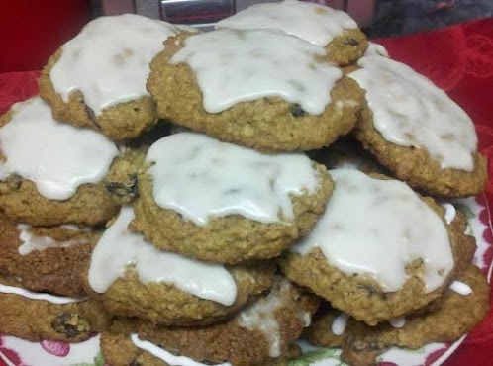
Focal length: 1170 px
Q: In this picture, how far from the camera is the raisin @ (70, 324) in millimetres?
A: Around 451 mm.
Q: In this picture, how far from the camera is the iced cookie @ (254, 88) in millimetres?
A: Around 418 mm.
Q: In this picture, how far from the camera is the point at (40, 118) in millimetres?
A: Around 467 mm.
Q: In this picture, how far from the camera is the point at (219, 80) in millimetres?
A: Around 423 mm.
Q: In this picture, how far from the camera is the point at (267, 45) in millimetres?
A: Around 438 mm.
